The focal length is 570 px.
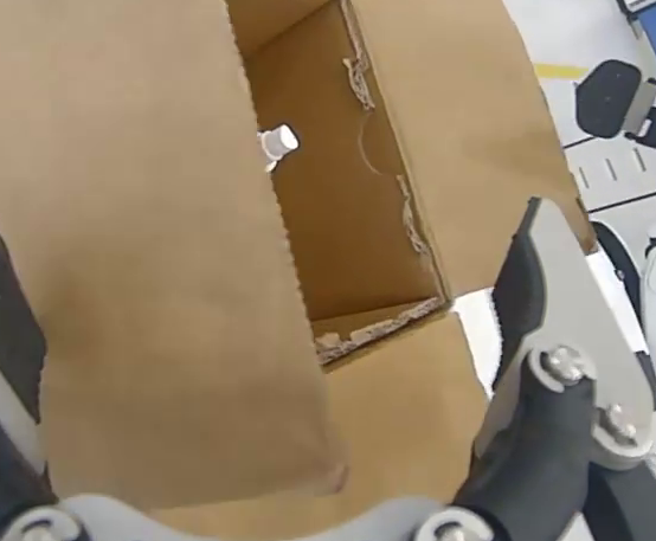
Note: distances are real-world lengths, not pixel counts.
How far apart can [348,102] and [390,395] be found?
21.1cm

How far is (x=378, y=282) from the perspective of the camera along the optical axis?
42.4cm

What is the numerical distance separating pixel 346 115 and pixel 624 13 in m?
6.20

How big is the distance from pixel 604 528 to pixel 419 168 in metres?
0.34

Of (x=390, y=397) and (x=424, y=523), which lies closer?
(x=424, y=523)

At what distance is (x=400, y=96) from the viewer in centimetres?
40.9

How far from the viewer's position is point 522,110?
445 millimetres

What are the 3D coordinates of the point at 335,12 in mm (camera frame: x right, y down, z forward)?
(8, -188, 395)

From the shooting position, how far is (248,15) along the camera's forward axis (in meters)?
0.36

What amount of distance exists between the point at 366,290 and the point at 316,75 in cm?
16.7

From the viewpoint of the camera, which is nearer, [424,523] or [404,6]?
[424,523]

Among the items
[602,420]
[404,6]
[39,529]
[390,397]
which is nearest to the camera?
[39,529]

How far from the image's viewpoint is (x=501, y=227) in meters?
0.44

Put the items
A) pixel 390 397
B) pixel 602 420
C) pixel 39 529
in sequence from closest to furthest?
pixel 39 529 < pixel 602 420 < pixel 390 397

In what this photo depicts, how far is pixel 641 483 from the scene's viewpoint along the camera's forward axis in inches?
3.46

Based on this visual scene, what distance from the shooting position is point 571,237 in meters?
0.11

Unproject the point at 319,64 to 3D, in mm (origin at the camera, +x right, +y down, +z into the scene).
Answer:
(-5, -156, 416)

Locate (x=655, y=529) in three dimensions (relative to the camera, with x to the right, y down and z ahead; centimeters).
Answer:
(4.3, 3.4, 8.4)

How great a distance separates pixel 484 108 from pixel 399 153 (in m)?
0.09

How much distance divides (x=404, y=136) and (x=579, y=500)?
35.2 cm

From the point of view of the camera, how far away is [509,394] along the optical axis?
9.1cm

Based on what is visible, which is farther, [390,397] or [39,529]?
[390,397]

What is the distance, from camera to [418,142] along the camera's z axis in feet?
1.36
